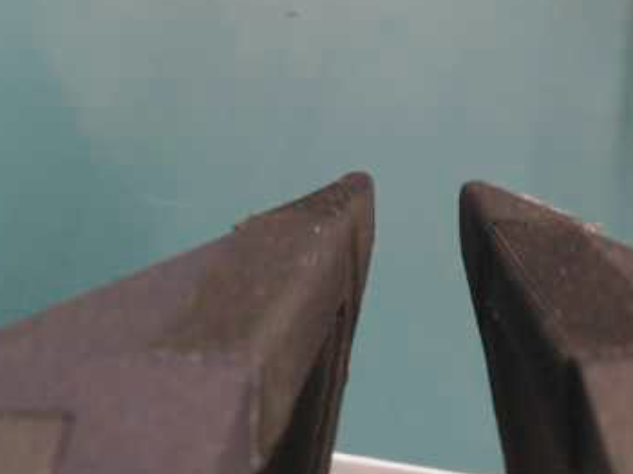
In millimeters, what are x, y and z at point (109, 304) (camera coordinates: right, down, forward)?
(-16, 5, 92)

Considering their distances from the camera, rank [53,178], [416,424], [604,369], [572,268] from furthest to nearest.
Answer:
[53,178]
[416,424]
[572,268]
[604,369]

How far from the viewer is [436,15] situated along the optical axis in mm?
324

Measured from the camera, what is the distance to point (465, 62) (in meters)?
0.318

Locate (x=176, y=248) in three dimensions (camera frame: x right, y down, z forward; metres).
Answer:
(-0.036, 0.003, 0.298)

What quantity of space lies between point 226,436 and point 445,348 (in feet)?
0.722

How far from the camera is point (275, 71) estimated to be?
31.7 centimetres

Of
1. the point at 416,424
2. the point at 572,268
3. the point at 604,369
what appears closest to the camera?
the point at 604,369

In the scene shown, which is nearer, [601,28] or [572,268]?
[572,268]

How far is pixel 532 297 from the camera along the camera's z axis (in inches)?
3.75

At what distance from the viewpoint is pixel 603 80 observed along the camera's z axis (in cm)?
31.6

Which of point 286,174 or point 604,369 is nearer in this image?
point 604,369

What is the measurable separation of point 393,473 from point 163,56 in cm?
13.5

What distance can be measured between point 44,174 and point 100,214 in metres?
0.019

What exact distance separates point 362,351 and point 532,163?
0.070 m

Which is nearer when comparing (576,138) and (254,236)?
(254,236)

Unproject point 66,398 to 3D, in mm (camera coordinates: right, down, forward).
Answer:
(-16, 10, 76)

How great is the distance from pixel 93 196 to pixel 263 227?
195 millimetres

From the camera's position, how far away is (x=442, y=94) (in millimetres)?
315

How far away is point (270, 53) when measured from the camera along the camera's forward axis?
319mm

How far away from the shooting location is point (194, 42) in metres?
0.320

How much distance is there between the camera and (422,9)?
1.064 ft

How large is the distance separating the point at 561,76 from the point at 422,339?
86 millimetres
